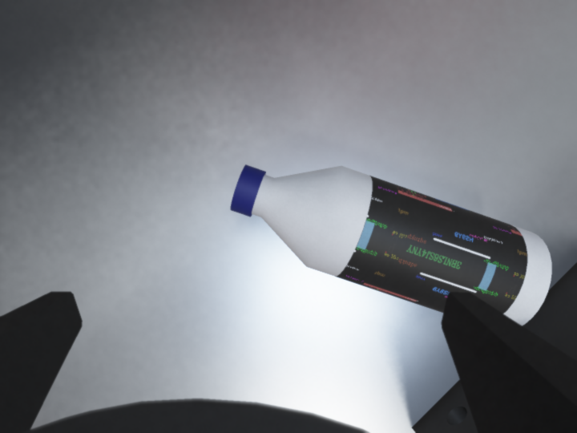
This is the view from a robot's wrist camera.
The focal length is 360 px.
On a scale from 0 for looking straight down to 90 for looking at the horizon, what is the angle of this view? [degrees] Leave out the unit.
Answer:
9
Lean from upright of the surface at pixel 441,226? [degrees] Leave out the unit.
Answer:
72
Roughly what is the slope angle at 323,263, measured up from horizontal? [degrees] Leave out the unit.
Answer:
61
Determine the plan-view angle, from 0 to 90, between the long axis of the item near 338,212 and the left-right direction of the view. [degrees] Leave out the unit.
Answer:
18
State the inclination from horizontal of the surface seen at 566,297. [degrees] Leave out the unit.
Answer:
90
